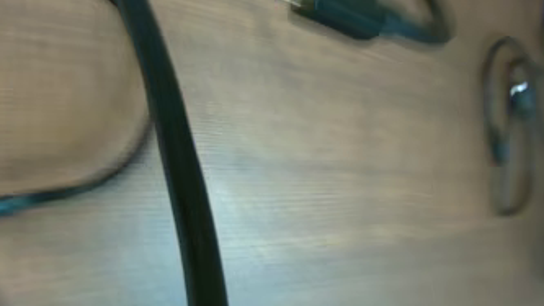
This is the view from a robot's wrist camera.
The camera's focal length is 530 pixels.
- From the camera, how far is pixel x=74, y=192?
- 218 mm
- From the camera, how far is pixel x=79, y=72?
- 224 mm
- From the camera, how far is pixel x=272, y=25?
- 316 mm
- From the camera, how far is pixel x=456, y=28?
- 493 mm
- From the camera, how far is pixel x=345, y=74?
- 365 mm
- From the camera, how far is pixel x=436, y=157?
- 449 mm
